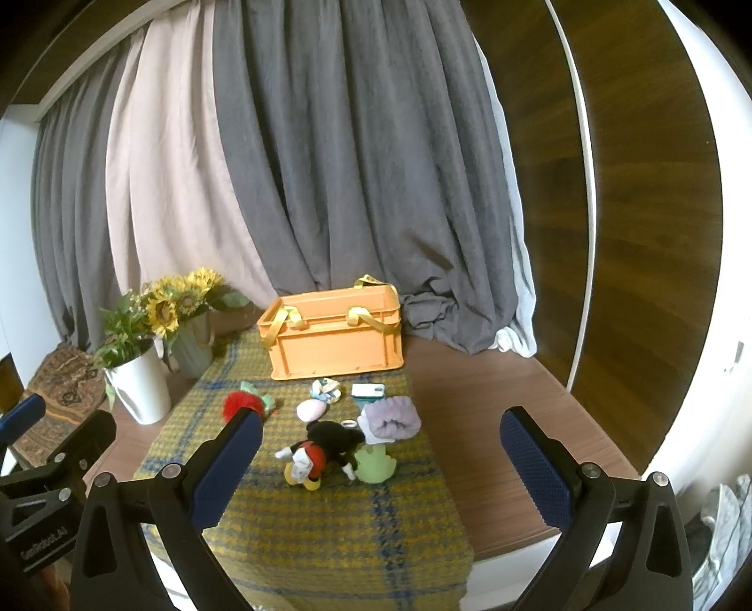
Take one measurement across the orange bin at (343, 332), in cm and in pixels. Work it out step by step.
Physical size ≈ 28.3 cm
Edges: (260, 336), (399, 320)
Size in the image = √((399 − 260)² + (336 − 320)²) = 140 px
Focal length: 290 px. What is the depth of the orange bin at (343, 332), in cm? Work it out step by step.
Depth = focal length × physical size / size in the image = 290 × 28.3 / 140 = 58.6 cm
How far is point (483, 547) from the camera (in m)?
0.24
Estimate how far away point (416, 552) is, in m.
0.24
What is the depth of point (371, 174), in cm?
63.4
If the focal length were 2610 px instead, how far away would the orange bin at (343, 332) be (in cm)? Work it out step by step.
Depth = focal length × physical size / size in the image = 2610 × 28.3 / 140 = 527.6 cm
